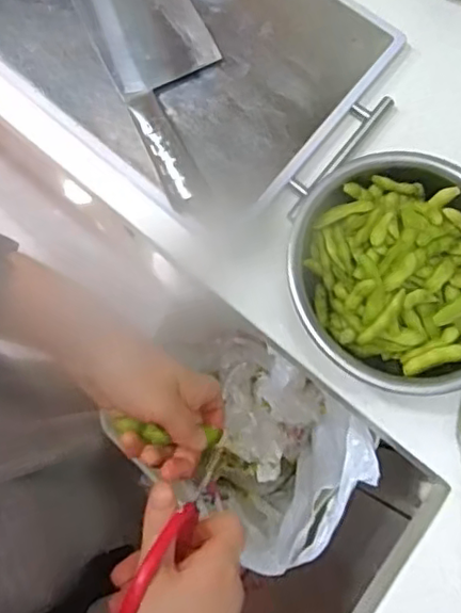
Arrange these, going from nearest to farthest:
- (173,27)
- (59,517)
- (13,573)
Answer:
(13,573) < (59,517) < (173,27)

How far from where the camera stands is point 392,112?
0.558 meters

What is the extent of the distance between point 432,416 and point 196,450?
0.653 ft

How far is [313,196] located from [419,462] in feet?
0.753

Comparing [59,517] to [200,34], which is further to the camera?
[200,34]

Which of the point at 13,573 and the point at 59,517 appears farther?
the point at 59,517

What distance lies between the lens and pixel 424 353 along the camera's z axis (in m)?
0.488

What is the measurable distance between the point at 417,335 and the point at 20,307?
0.293m

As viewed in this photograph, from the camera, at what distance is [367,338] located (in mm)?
484

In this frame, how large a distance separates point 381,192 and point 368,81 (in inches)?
4.83

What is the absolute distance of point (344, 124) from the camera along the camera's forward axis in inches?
21.87

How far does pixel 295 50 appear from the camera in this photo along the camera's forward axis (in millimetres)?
552

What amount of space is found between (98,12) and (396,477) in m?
0.621

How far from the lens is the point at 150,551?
417 millimetres

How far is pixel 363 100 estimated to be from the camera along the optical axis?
1.838 ft

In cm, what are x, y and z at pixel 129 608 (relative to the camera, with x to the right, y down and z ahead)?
(-5.8, 16.5, 40.6)

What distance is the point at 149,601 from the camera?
404mm

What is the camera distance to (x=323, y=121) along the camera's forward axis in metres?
0.545

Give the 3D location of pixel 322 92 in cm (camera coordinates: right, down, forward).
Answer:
(8.6, -20.0, 54.8)

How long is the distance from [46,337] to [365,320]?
234 mm

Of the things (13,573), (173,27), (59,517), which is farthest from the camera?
(173,27)

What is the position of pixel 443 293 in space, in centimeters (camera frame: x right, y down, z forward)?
(16.6, -1.5, 49.5)

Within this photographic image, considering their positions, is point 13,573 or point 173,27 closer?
point 13,573
